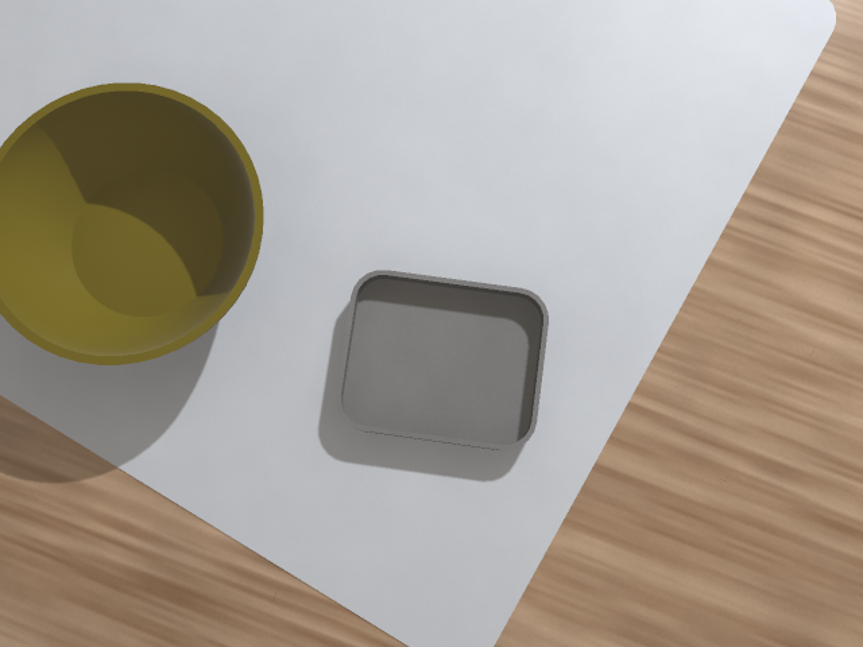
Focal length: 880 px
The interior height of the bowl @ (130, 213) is 33 millimeters.
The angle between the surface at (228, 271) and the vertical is 37 degrees.
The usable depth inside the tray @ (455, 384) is 8 millimeters.
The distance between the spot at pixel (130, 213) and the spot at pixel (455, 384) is 148 millimeters.
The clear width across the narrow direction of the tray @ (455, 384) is 59 millimeters.
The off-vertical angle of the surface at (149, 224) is 90 degrees.
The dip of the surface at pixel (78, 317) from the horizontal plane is 53 degrees.
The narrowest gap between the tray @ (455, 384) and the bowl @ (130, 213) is 39 millimeters.
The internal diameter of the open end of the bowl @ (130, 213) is 100 millimeters.
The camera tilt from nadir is 9 degrees.
